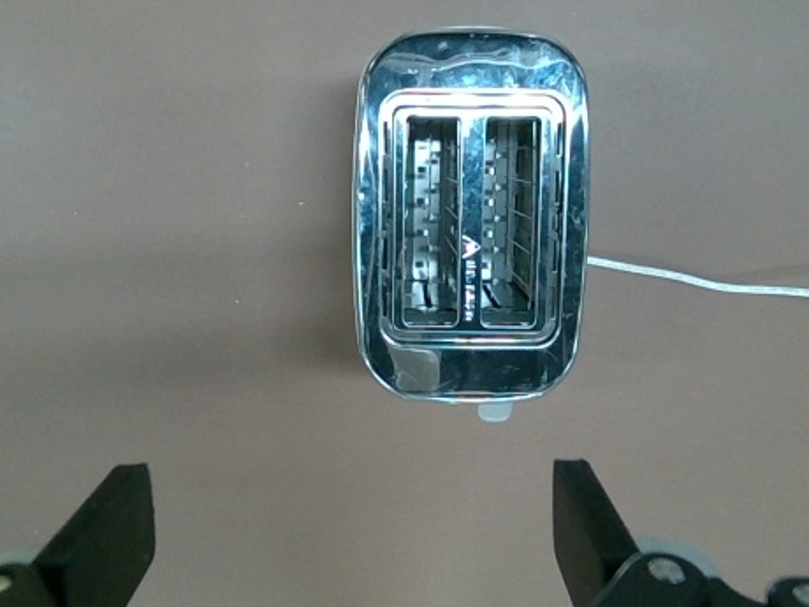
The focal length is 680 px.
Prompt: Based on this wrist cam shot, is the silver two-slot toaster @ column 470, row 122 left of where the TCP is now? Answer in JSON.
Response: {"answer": false}

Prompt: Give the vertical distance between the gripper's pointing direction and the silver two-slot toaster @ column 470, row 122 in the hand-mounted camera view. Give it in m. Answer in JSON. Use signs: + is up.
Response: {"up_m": 0.094}

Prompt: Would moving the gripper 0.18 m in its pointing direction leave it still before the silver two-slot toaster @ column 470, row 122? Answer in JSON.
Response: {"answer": true}

